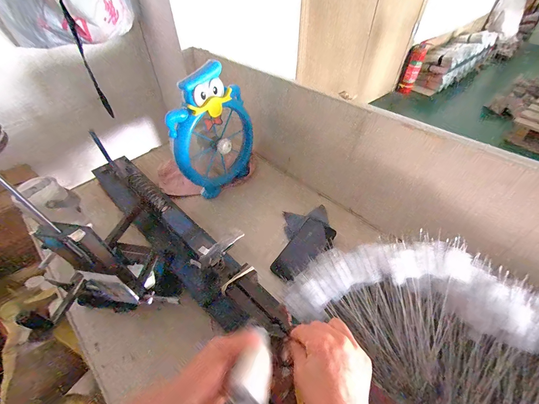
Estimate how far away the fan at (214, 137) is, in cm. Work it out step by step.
Edges: (208, 59), (208, 199)
Actual span ≈ 35.3 cm
Span in the image = 199 - 59 = 140 px
Focal length ≈ 250 px
Depth = focal length × actual span / span in the image = 250 × 35.3 / 140 = 63.0 cm
